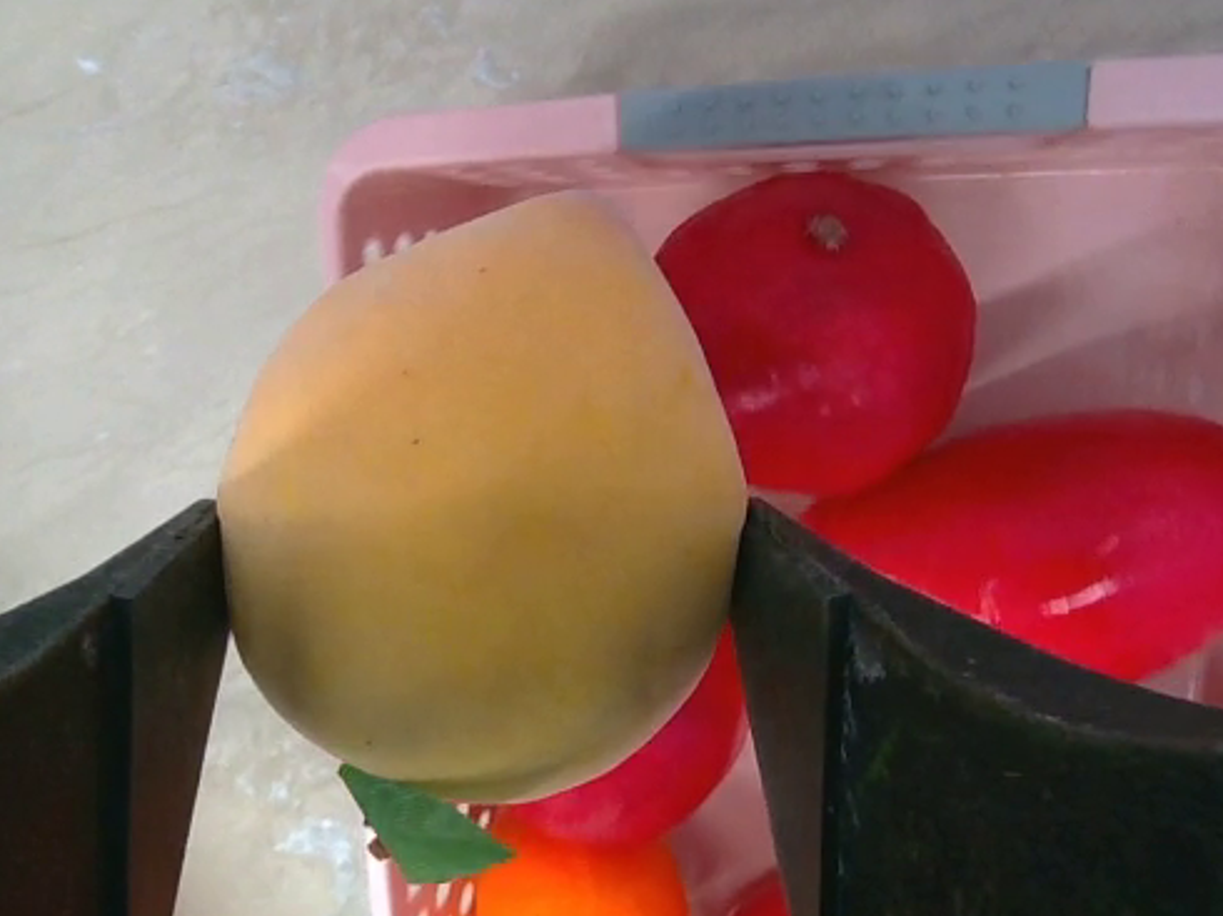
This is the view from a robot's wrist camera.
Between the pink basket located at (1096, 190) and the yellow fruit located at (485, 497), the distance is 19 cm.
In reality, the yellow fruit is 7 cm wide.
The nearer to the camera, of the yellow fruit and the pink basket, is the yellow fruit.
